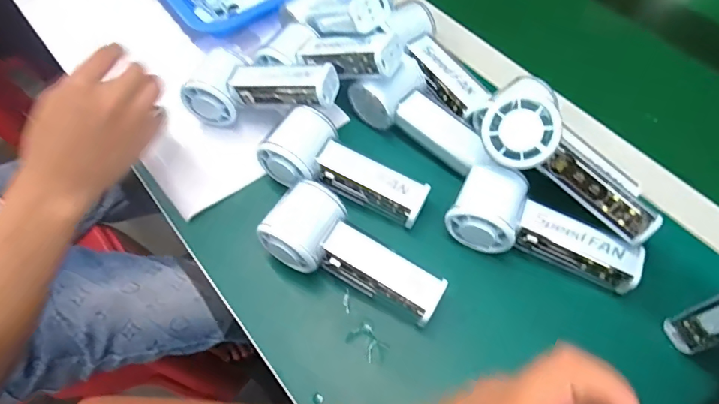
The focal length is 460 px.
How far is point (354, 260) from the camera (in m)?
0.352
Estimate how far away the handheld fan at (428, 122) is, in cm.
45.1
